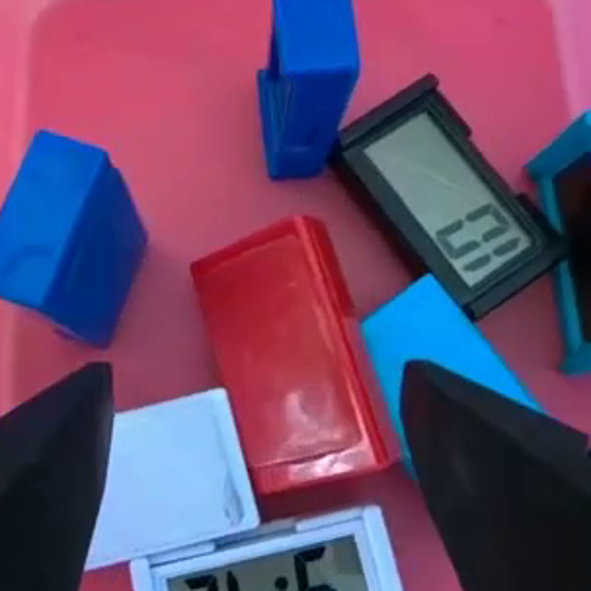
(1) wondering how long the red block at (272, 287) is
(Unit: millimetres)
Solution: Approximately 59 mm
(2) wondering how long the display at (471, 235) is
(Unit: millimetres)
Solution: Approximately 61 mm
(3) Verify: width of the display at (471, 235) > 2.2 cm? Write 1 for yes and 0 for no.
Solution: 1
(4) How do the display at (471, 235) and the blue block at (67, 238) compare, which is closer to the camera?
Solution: The blue block
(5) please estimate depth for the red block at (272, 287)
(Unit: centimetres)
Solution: Approximately 15 cm
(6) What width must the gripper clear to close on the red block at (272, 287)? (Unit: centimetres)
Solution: Approximately 3 cm
